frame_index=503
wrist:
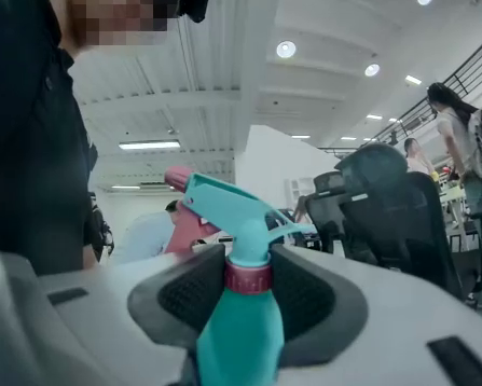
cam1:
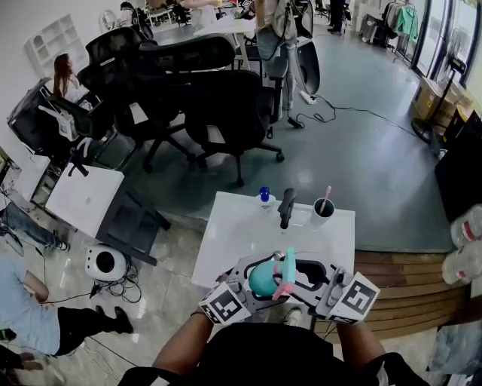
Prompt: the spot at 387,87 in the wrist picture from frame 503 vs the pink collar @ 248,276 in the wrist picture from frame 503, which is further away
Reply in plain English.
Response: Between the spot at 387,87 in the wrist picture from frame 503 and the pink collar @ 248,276 in the wrist picture from frame 503, the greater distance from the camera belongs to the spot at 387,87 in the wrist picture from frame 503.

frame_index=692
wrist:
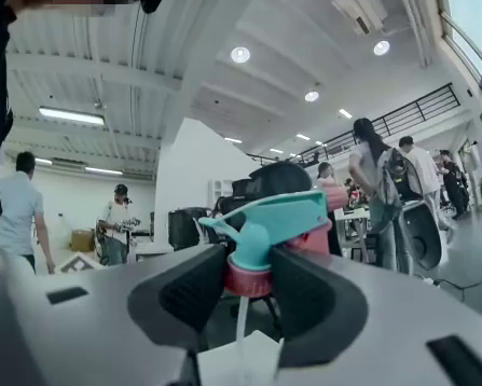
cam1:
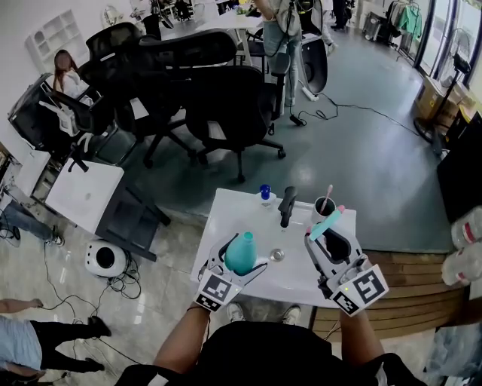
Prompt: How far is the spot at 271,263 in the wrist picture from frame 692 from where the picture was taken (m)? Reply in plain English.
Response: Relative to the camera, the spot at 271,263 in the wrist picture from frame 692 sits at a depth of 0.11 m.

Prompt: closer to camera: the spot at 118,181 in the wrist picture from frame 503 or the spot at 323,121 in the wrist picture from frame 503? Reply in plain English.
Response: The spot at 118,181 in the wrist picture from frame 503 and the spot at 323,121 in the wrist picture from frame 503 differ in depth, and the closer of them is the spot at 118,181 in the wrist picture from frame 503.

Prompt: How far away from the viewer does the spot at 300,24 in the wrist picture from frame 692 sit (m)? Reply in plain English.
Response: The spot at 300,24 in the wrist picture from frame 692 lies at roughly 2.50 m from the camera.

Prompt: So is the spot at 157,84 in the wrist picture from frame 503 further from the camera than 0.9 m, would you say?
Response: yes

